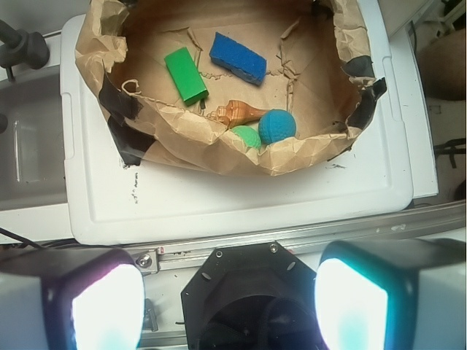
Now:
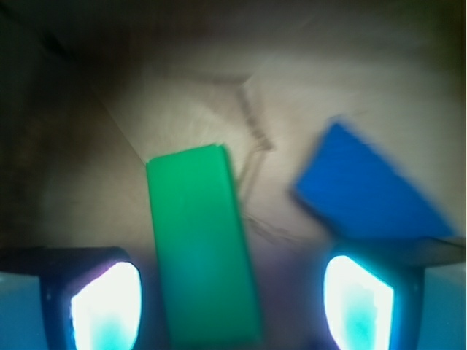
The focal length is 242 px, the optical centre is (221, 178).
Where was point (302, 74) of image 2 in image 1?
[206, 24]
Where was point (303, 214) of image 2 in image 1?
[217, 67]
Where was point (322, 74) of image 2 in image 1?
[213, 23]
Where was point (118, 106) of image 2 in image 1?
[146, 47]
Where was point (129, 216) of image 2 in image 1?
[159, 82]
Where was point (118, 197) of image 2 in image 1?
[154, 77]
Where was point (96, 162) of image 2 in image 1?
[142, 67]
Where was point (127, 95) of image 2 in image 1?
[148, 43]
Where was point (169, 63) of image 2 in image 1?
[161, 29]
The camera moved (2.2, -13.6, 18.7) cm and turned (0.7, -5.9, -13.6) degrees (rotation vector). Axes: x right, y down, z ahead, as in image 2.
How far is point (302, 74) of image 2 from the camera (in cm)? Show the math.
Same point in image 1: (206, 24)
Lens distortion: too large to triangulate
Depth by eye ≈ 9.4 cm
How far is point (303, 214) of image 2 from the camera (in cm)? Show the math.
Same point in image 1: (217, 67)
Lens distortion: small
Without the rotation = (217, 67) rotated by (-0.7, 5.9, 13.6) degrees = (268, 75)
Shift in y = 75 - 214 = -139 px
Pixels from centre = 75 - 178 = -103 px
Depth = (focal length × move down - pixels from centre × move ahead) / shift = (242 × (-13.6) - (-103) × 18.7) / (-139) = (-3291.2 - (-1926.1)) / (-139) = -1365.1 / (-139) = 9.8 cm
